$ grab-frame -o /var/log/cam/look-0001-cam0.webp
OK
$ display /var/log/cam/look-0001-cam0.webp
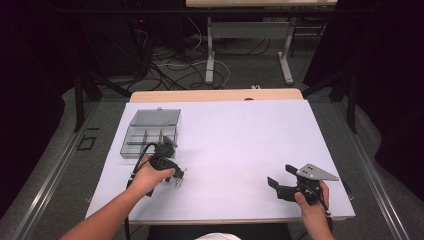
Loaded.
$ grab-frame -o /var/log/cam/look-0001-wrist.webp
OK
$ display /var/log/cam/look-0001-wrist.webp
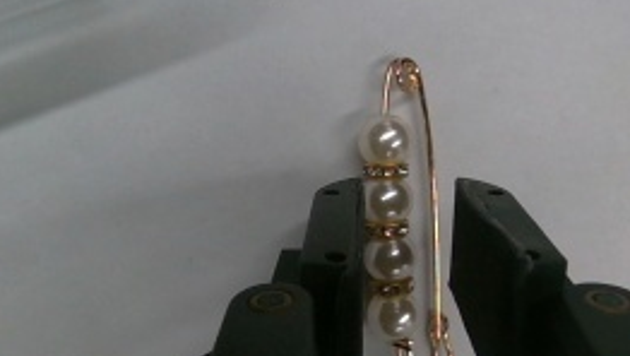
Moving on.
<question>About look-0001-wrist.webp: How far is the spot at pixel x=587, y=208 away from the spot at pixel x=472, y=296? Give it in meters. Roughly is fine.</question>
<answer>0.06m</answer>
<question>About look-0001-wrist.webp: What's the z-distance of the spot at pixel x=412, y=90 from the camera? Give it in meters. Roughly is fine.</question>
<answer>0.12m</answer>
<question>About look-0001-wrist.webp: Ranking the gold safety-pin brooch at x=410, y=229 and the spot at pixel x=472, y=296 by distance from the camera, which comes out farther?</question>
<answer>The gold safety-pin brooch at x=410, y=229</answer>
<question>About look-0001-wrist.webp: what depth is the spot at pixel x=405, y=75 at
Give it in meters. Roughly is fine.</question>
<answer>0.11m</answer>
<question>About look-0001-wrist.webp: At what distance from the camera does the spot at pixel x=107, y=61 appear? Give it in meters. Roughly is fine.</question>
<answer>0.10m</answer>
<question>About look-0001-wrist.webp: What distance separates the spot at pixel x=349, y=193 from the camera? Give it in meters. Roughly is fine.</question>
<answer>0.11m</answer>
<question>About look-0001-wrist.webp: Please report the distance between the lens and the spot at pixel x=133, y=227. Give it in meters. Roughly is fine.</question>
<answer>0.10m</answer>
